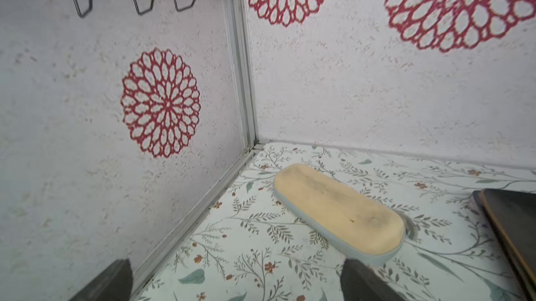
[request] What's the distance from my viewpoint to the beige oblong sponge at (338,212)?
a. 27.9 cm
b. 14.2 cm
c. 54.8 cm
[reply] a
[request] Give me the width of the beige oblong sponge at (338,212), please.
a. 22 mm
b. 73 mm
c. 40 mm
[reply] b
